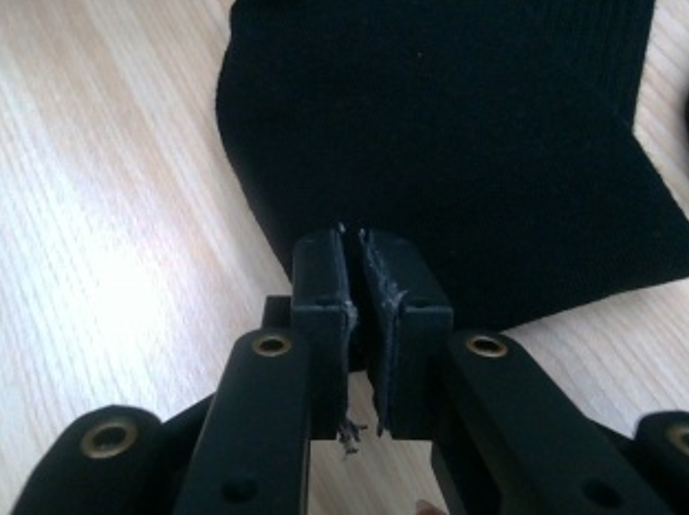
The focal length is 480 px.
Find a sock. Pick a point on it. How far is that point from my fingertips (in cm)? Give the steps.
Where the fingertips would meet: at (340, 278), depth ≈ 11.2 cm
Sock: at (414, 126), depth ≈ 12.6 cm
Ahead = object depth − fingertip depth = 12.6 − 11.2 = 1.4 cm
Right of the fingertips ≈ 2.1 cm
Down from the fingertips ≈ -3.9 cm
Distance = √(ahead² + right² + down²) = √(1.4² + 2.1² + (-3.9)²) = 4.6 cm
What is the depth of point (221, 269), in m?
0.119
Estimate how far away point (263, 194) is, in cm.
11.7
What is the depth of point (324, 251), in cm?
9.1
